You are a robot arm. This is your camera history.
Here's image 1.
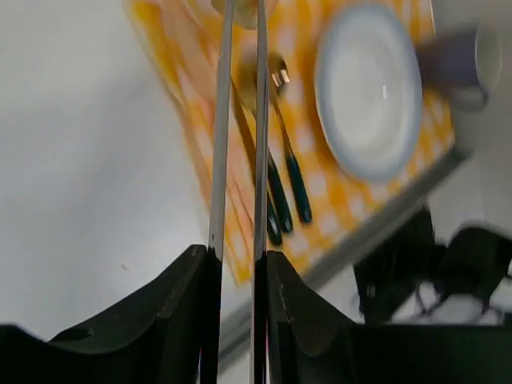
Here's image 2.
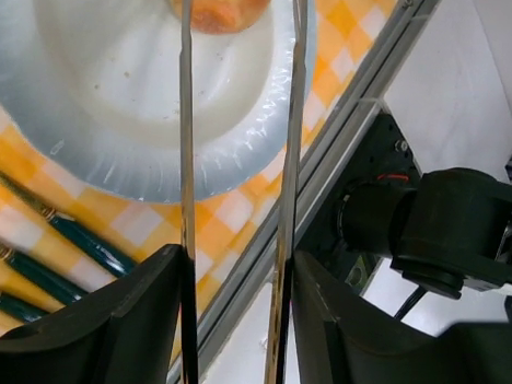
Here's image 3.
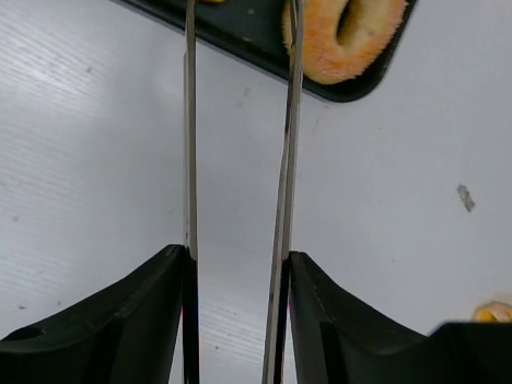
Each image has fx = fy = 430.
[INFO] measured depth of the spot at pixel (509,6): 38 cm
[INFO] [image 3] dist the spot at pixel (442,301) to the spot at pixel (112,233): 32 cm
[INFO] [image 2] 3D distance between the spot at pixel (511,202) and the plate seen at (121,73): 26 cm
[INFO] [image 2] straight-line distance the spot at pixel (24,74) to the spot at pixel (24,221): 8 cm
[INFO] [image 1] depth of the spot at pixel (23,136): 29 cm
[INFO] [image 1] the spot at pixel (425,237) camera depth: 65 cm
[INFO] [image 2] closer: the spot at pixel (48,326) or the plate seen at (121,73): The spot at pixel (48,326)
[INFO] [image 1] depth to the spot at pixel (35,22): 29 cm
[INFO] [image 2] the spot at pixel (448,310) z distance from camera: 55 cm
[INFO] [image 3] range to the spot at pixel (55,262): 31 cm
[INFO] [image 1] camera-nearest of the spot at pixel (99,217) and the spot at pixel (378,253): The spot at pixel (99,217)
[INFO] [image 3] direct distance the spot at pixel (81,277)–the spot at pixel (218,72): 18 cm
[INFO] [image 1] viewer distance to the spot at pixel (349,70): 51 cm
